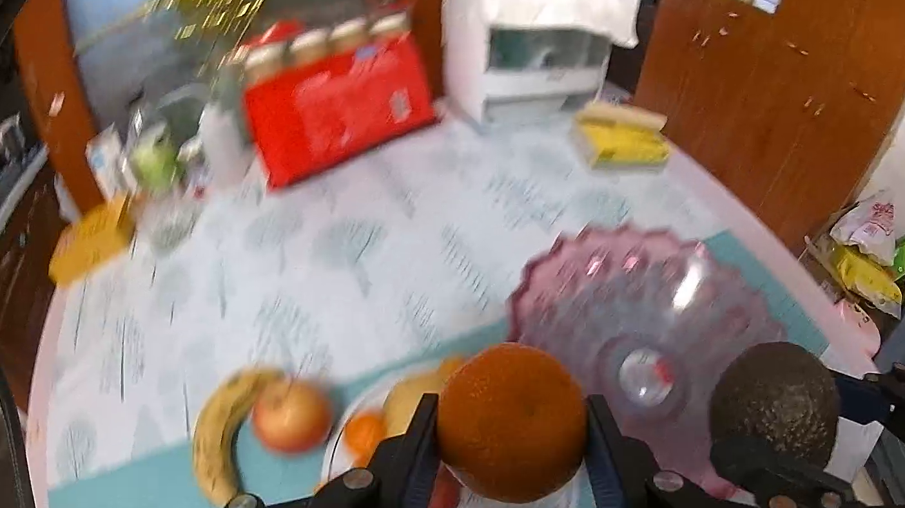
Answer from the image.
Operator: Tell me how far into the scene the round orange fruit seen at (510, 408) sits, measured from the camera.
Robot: The camera is 9.7 cm from the round orange fruit seen at (510, 408).
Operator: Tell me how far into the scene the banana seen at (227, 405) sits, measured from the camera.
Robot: The camera is 26.7 cm from the banana seen at (227, 405).
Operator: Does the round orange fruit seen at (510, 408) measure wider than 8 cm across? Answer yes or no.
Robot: no
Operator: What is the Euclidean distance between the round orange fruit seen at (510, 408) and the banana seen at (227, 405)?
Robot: That's roughly 29.8 cm.
